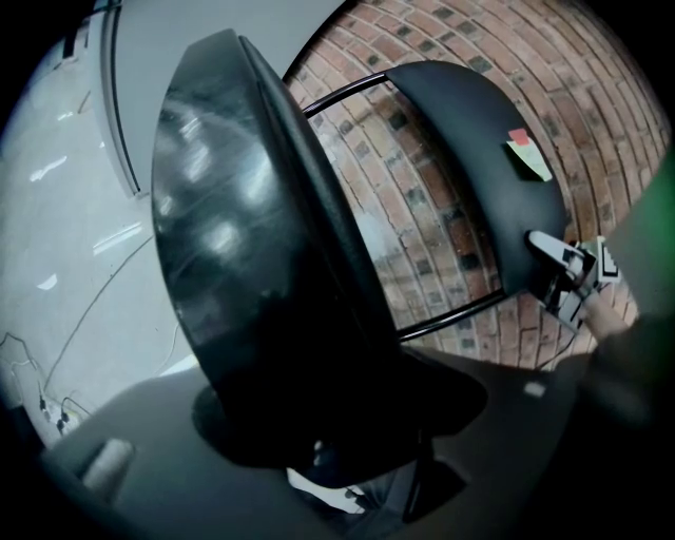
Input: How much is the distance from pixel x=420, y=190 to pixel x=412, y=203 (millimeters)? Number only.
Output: 34
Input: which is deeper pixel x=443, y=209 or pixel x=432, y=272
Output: pixel x=432, y=272
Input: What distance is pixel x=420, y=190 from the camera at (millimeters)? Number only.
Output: 318
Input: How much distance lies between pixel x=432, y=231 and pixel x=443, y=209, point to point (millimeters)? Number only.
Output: 57
